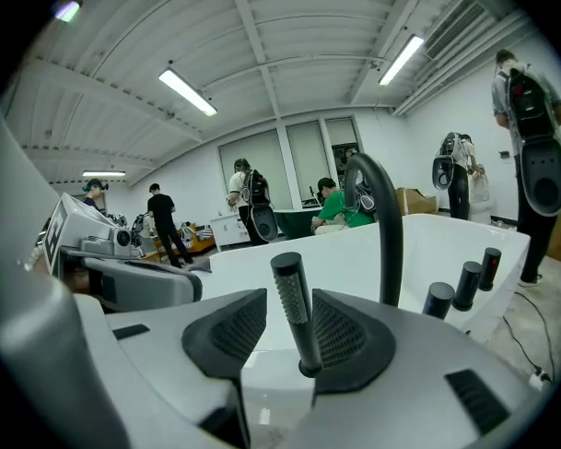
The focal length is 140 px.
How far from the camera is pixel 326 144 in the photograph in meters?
2.91

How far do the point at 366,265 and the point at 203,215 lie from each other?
3969 millimetres

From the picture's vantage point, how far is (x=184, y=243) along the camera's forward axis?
3.14 metres

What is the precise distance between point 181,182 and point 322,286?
176.19 inches

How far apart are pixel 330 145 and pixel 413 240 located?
2.98 metres

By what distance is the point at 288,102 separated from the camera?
2458 millimetres

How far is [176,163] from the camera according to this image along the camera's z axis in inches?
135.47

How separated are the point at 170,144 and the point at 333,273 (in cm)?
451.5

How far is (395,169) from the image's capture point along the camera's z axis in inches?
105.49

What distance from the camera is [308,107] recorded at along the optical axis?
254.6 cm

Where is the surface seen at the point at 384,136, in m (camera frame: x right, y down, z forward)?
(2.552, -2.160, 2.567)

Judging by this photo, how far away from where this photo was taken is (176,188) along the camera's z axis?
11.781 feet

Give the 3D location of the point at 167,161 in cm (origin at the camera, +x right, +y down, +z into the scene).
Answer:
(-338.2, -183.0, 328.7)

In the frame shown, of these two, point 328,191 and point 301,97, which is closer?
point 328,191

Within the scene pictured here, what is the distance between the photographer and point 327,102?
245.0cm

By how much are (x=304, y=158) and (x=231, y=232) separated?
2.45 m

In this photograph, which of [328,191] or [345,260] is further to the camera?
[328,191]

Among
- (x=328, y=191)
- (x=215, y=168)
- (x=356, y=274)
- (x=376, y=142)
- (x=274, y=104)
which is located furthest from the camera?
(x=215, y=168)

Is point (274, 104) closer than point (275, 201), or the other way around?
point (274, 104)

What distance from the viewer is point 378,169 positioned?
0.13 m

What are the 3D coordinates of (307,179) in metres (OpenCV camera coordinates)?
(0.647, -1.102, 3.253)

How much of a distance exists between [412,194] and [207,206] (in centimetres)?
450.6

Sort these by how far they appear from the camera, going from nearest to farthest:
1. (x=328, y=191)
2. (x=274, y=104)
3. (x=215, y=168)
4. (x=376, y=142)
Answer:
1. (x=328, y=191)
2. (x=274, y=104)
3. (x=376, y=142)
4. (x=215, y=168)
